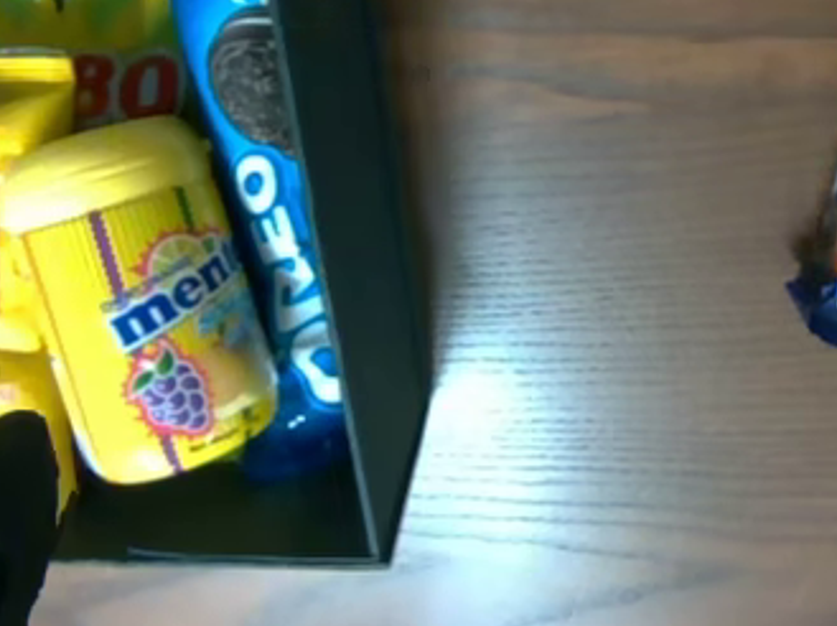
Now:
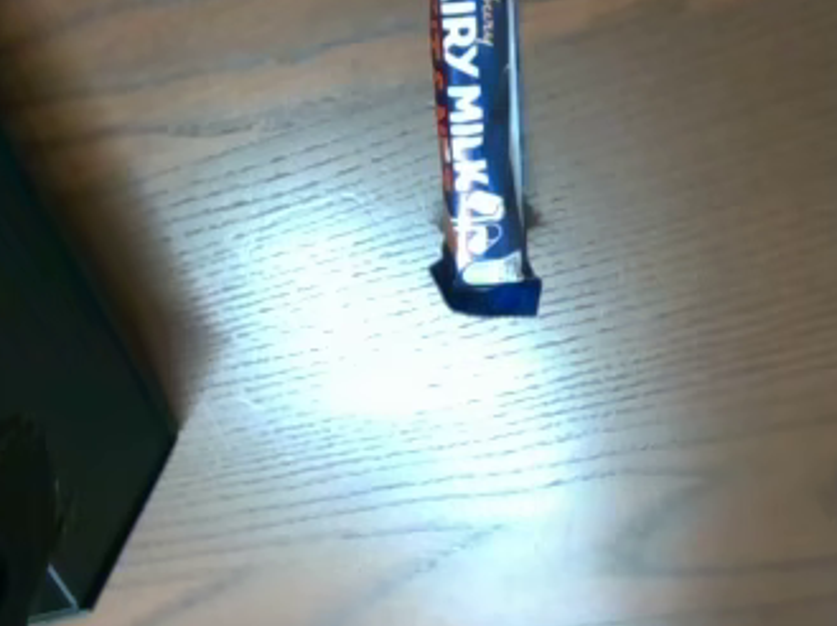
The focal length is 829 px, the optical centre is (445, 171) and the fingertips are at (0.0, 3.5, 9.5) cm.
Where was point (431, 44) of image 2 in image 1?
out of view
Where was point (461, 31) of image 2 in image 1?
out of view
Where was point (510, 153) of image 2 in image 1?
out of view
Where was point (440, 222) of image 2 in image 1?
[806, 240]
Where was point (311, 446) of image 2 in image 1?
[565, 445]
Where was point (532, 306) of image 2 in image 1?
out of view
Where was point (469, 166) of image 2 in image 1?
out of view
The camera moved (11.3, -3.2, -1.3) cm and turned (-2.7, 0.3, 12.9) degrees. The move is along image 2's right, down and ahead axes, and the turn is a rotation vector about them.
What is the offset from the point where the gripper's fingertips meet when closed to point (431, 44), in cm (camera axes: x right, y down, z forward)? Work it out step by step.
Match in image 1: out of view, so can't triangulate
Depth ≈ 23.1 cm
Right of the camera = (x − centre x) × depth / focal length = (431 − 445) × 23.1 / 829 = -0.4 cm
Down from the camera = (y − centre y) × depth / focal length = (44 − 171) × 23.1 / 829 = -3.5 cm
From the fingertips = (right, down, depth) − fingertips = (-0.4, -3.5, 23.1) − (0.0, 3.5, 9.5) = (-0.4, -7.0, 13.6) cm
Between the fingers? no
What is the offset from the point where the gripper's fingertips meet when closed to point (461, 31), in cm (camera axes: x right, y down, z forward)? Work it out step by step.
Match in image 1: out of view, so can't triangulate
Depth ≈ 22.4 cm
Right of the camera = (x − centre x) × depth / focal length = (461 − 445) × 22.4 / 829 = 0.4 cm
Down from the camera = (y − centre y) × depth / focal length = (31 − 171) × 22.4 / 829 = -3.8 cm
From the fingertips = (right, down, depth) − fingertips = (0.4, -3.8, 22.4) − (0.0, 3.5, 9.5) = (0.4, -7.3, 12.9) cm
Between the fingers? no
